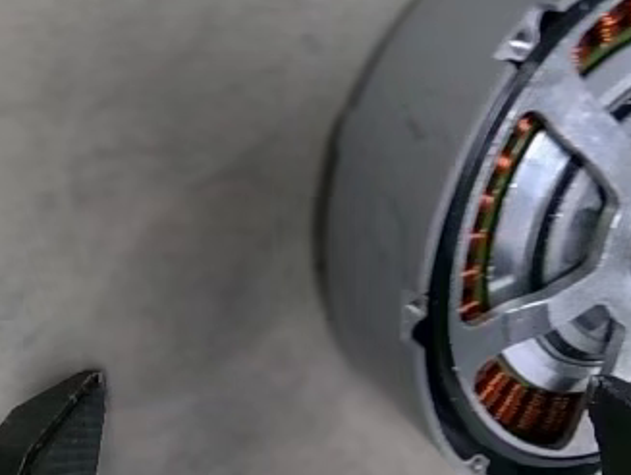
(1) What depth would a depth sensor at the camera report for the spot at pixel [85, 429]? In cm, please. Number only.
Solution: 8.9
(2) Looking at this photo, what's the depth of the spot at pixel [145, 161]? In cm, please. Number only.
Solution: 9.1
(3) Is the camera more than 4 centimeters away from the spot at pixel [39, 24]? (Y/N)
Solution: Y
